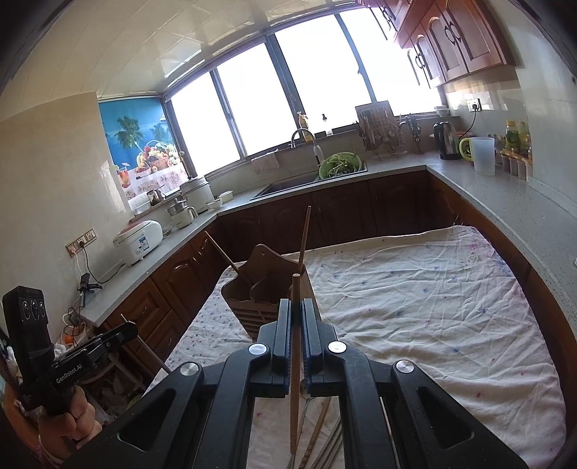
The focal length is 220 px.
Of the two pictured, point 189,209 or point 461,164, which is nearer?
point 461,164

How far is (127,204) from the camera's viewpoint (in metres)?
1.370

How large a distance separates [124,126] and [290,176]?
168.0 centimetres

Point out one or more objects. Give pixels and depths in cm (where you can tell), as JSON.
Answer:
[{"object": "holder", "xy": [263, 292], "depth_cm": 37.1}, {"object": "wooden chopstick", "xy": [295, 378]}]

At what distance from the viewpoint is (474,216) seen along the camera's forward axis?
0.555 metres

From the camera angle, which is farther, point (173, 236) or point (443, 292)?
point (173, 236)

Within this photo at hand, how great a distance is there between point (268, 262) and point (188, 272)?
41.37 inches

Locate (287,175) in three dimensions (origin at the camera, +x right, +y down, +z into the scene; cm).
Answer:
(-5.1, -61.2, 182.4)

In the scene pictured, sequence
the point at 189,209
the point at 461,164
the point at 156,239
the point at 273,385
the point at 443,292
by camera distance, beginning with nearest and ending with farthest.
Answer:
the point at 273,385, the point at 443,292, the point at 461,164, the point at 156,239, the point at 189,209

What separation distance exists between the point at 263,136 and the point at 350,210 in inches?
47.75

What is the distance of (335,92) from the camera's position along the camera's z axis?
5.018 feet

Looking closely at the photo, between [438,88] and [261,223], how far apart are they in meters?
1.884

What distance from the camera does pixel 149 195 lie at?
5.226 ft

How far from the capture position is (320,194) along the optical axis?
4.228 ft

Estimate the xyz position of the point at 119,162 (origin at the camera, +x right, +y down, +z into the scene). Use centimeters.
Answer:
(-148.7, -72.9, 135.7)

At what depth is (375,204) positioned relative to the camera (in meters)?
1.225

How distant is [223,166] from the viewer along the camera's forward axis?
82.66 inches

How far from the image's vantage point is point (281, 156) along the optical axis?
1.762 metres
